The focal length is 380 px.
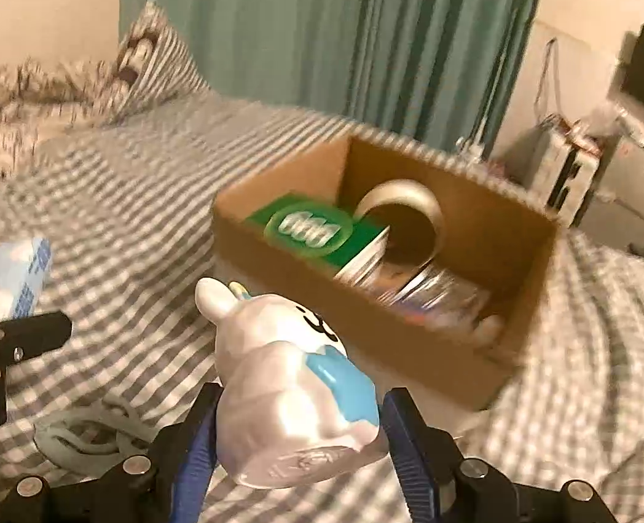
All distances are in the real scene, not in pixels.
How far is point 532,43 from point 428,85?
2.242ft

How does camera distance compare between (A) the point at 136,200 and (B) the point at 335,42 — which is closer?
(A) the point at 136,200

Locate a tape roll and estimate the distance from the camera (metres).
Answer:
[404, 218], 0.354 metres

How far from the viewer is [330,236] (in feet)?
0.893

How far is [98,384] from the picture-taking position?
0.791 ft

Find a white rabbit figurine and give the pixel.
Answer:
(294, 393)

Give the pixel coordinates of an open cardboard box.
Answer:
[429,356]

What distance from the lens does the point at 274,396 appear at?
3.40 inches

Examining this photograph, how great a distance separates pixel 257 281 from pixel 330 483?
139 mm

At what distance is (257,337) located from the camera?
10.2cm

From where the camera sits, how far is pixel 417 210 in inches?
13.34

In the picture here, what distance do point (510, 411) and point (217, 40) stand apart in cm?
127.5

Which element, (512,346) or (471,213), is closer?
(512,346)

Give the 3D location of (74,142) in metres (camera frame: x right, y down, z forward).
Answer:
(-0.335, -0.171, 0.422)

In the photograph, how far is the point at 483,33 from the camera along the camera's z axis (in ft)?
5.556

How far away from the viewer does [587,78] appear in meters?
1.467

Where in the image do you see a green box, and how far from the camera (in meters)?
(312, 233), 0.274 meters

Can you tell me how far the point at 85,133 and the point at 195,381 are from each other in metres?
0.418

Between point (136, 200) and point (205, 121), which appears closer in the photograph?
point (136, 200)

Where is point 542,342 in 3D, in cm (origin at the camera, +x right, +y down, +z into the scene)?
(22.0, 7.4, 32.4)

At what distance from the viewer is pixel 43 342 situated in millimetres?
127
